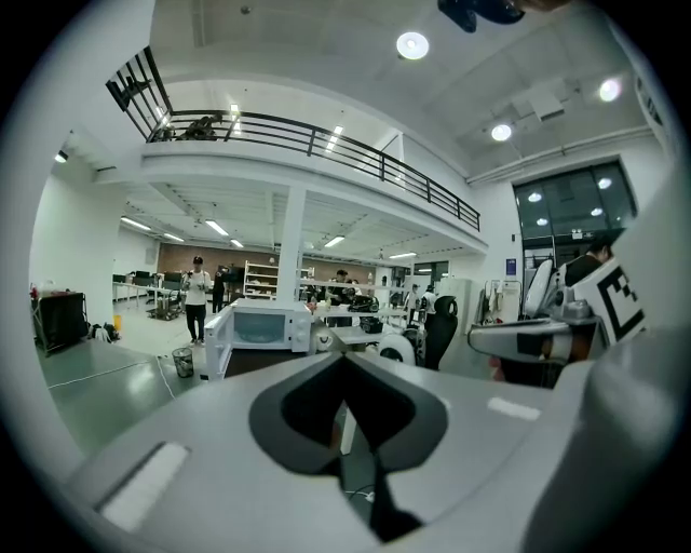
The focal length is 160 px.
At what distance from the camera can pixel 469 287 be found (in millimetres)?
4186

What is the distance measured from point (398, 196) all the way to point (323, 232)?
247.0 centimetres

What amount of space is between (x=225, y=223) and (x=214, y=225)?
3.852 feet

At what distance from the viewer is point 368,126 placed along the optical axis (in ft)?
11.073

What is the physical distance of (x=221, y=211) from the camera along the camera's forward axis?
307.5cm

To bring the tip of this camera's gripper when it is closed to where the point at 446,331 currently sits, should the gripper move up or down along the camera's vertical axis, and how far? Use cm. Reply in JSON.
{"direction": "down", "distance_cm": 34.2}

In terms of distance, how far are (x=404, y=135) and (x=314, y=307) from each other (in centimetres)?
427.7

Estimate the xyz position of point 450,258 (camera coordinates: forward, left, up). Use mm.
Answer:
(4984, -3672, 623)

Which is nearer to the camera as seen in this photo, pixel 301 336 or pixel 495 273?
pixel 301 336

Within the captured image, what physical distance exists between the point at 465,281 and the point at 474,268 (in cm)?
58.3

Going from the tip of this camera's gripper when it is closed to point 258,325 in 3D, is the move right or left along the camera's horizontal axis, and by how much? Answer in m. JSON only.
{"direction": "left", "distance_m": 0.469}

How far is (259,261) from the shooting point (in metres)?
5.380

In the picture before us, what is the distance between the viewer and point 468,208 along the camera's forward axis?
12.398ft

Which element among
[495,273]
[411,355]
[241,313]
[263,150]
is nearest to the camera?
[241,313]

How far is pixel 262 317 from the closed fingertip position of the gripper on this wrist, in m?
0.839

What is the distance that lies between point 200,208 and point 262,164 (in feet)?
8.422

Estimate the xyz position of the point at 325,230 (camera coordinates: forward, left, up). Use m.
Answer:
(4.225, 0.475, 1.231)

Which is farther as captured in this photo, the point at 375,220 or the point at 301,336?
the point at 375,220

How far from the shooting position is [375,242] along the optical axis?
5027mm

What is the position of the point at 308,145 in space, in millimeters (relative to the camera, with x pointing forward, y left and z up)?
(2054, 532, 1999)

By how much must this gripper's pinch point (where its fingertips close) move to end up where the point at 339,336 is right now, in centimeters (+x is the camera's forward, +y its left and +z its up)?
(223.8, 6.5, -83.8)

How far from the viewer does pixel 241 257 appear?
517.5 centimetres

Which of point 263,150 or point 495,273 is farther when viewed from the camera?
point 495,273

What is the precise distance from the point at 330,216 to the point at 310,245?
5.081ft

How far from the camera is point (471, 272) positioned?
428.0 cm

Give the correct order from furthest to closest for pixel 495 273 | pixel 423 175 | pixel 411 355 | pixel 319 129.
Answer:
pixel 495 273 → pixel 423 175 → pixel 319 129 → pixel 411 355

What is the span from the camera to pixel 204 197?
7.801 ft
